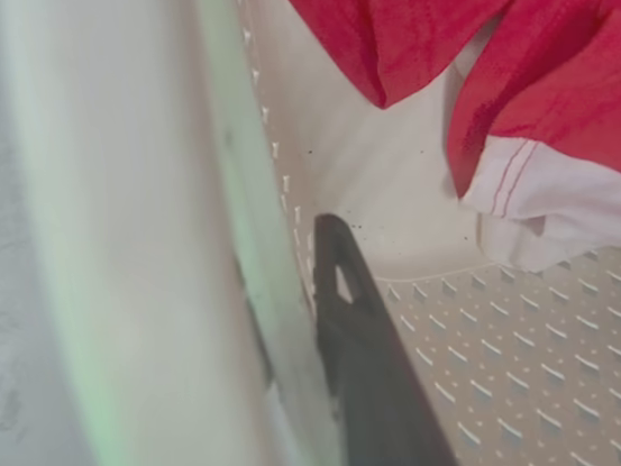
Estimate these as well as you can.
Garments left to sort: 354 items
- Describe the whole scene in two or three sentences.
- The camera looks down into a pale plastic basket with a textured, perforated side. Red and white fabric lies inside it toward the upper right. A blurry pale rim runs down the left, with a dark gripper finger beside it and a grey surface beyond.
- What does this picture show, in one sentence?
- It shows a close view into a pale plastic basket containing red and white cloth, with a dark gripper finger near the rim.
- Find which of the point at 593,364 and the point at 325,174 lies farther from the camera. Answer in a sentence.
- Of the two, the point at 593,364 and the point at 325,174, the farther is the point at 325,174.
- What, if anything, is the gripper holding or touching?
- The dark gripper finger appears to be at the basket's pale rim.
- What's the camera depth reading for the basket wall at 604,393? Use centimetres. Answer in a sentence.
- The basket wall at 604,393 sits 18.2 cm from the camera.
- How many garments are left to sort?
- 354 items
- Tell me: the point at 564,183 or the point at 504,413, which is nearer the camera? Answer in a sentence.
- Looking at the point at 564,183 and the point at 504,413, what sits nearer the lens is the point at 504,413.
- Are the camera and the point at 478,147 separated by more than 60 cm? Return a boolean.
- False
